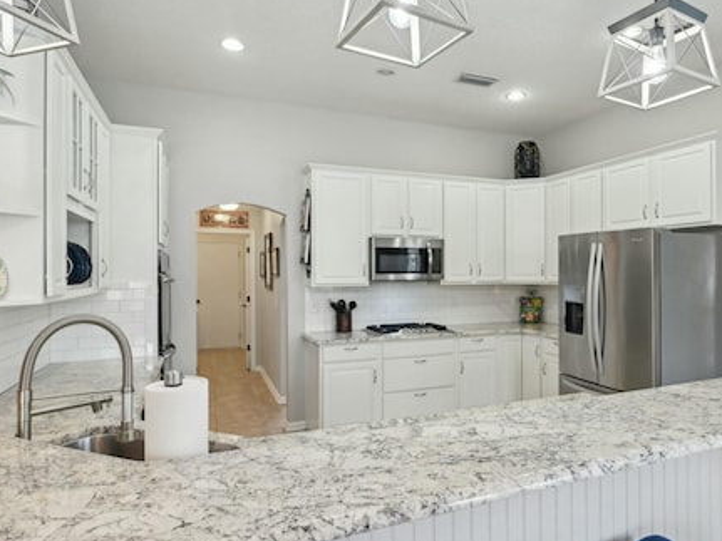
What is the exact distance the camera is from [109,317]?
356 centimetres

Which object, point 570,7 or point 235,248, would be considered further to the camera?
point 235,248

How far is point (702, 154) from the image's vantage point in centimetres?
328

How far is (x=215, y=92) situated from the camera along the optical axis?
4490mm

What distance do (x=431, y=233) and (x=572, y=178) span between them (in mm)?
1359

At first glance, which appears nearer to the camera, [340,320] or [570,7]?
[570,7]

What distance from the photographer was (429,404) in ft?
14.3

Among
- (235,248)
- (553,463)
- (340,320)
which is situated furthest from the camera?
(235,248)

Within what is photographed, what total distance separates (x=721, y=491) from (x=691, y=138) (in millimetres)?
2773

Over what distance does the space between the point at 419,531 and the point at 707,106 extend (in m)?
3.94

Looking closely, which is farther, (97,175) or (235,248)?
(235,248)

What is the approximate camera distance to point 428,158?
5.17 meters

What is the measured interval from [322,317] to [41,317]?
7.13 ft

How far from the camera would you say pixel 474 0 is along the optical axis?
112 inches

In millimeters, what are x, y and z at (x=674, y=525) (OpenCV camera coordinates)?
(915, 744, 1406)

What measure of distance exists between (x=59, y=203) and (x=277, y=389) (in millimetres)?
3979

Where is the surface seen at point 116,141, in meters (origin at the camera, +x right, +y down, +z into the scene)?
(-1.58, -0.84, 3.57)

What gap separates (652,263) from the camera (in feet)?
10.4

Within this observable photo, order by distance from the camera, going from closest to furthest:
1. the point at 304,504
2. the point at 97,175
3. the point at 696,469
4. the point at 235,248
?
1. the point at 304,504
2. the point at 696,469
3. the point at 97,175
4. the point at 235,248

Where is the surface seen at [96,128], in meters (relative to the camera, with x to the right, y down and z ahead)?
(-1.52, -0.83, 3.19)

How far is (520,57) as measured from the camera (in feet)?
11.7

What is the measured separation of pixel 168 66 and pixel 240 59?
1.87ft

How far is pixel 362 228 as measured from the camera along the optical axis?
4.54 m
